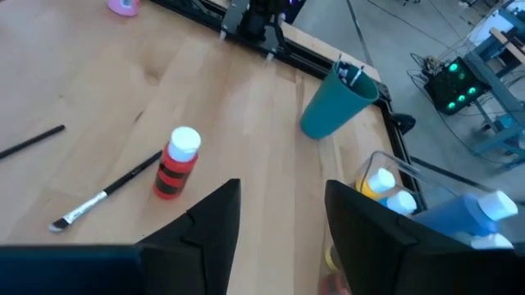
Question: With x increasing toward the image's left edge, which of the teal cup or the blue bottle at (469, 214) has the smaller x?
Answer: The blue bottle

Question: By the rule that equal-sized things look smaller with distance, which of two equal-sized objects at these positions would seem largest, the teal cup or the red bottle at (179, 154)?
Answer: The red bottle

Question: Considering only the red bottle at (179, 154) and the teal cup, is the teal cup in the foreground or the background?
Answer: The background

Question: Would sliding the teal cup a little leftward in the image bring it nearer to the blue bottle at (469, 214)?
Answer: No

